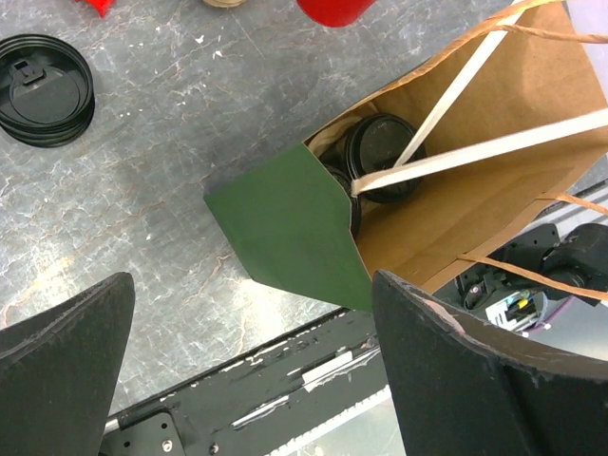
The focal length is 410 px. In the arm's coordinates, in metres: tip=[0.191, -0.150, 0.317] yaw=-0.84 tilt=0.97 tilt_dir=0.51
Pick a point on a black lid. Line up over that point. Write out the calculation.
Black lid: pixel (35, 78)
Going straight down, the gripper lands at: (166, 262)
Error right in the picture ≈ -0.122 m
Error up in the picture ≈ 0.170 m
Picture right, in the arm's axes = (cos(yaw), sin(yaw)) = (cos(-0.84), sin(-0.84)) = (0.667, -0.745)
Picture up, in the arm's axes = (-sin(yaw), cos(yaw)) = (0.745, 0.667)
Move = error right × picture right + error up × picture up = -0.122 × (0.667, -0.745) + 0.170 × (0.745, 0.667) = (0.045, 0.204) m
Goal = tip + move = (0.191, -0.150) + (0.045, 0.204) = (0.236, 0.054) m
Length of the move = √(0.045² + 0.204²) = 0.209 m
Already lined up (within 0.02 m)? 0.209 ≥ 0.02, so no
